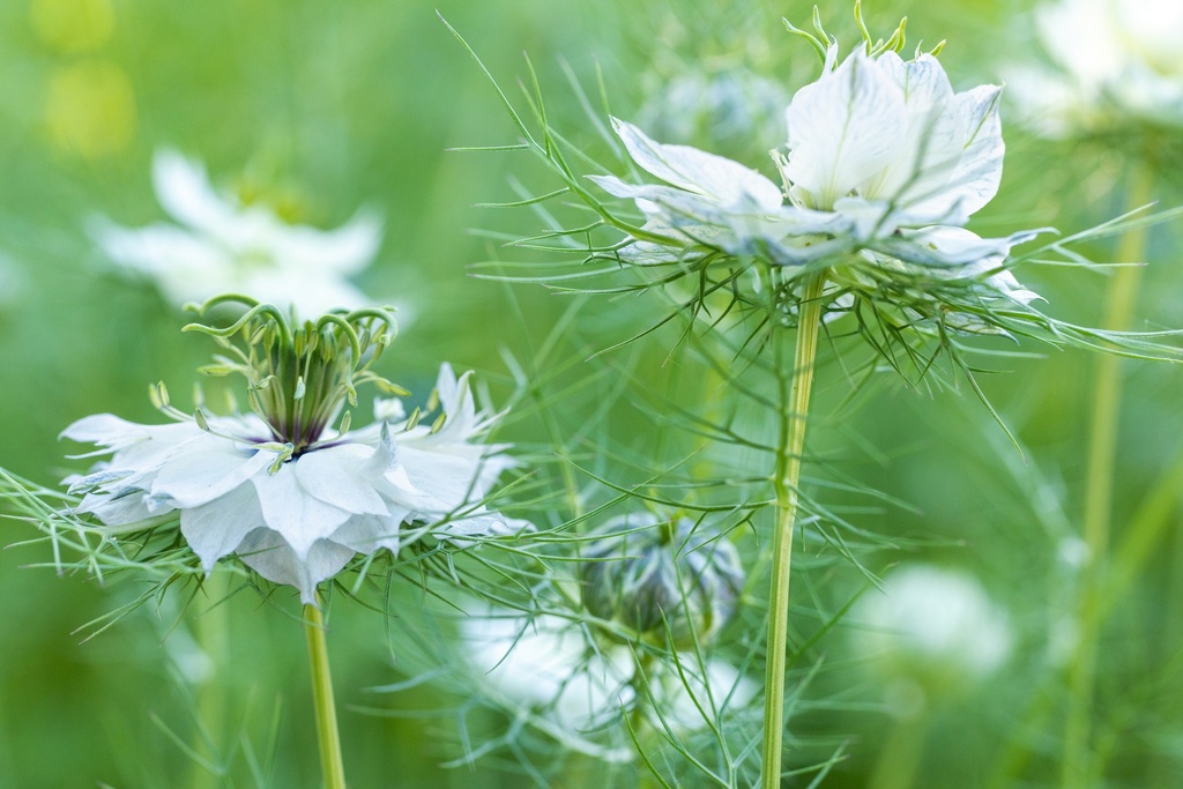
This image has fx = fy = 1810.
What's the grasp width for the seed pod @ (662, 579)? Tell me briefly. The seed pod @ (662, 579): about 0.7 in.
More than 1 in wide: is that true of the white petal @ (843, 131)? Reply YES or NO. NO.
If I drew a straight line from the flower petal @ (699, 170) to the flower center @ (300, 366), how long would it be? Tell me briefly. Roughly 1.8 in in a straight line.
